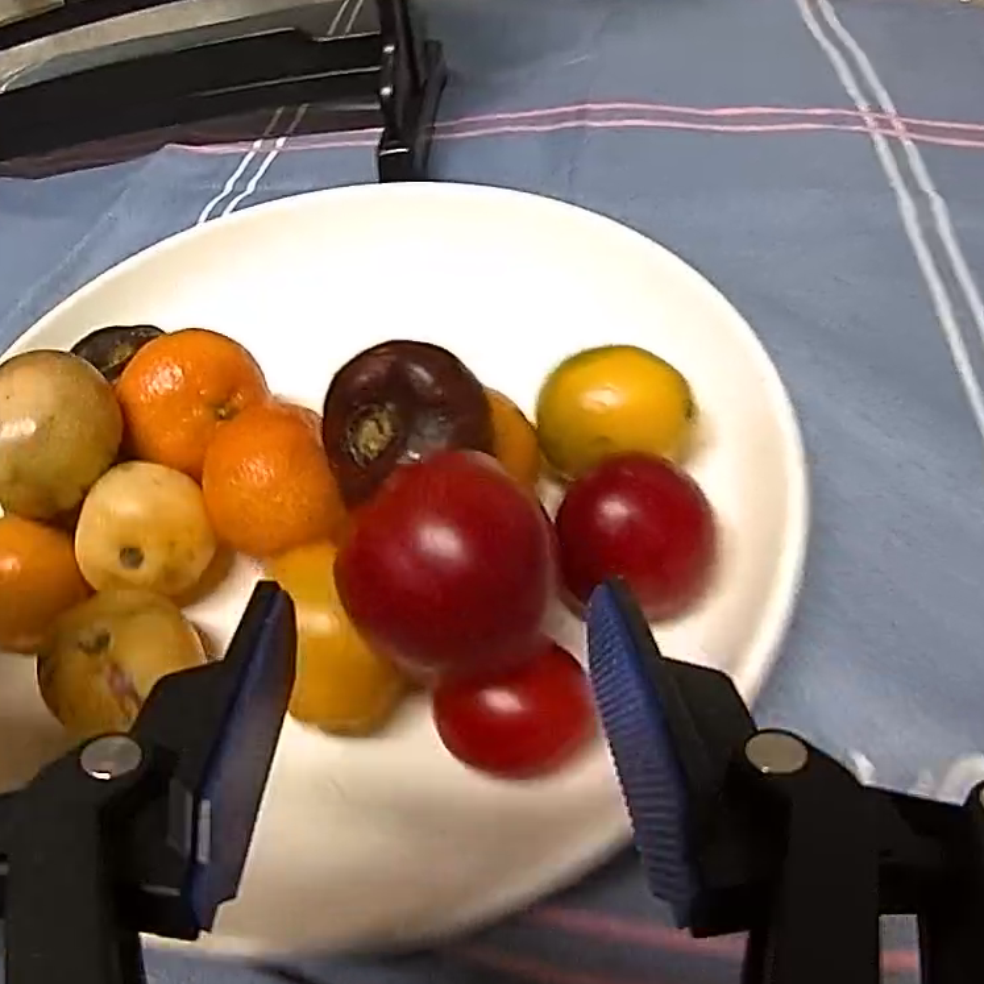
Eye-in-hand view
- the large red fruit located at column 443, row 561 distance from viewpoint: 14 cm
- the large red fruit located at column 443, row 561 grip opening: 4 cm
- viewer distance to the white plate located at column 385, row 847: 15 cm
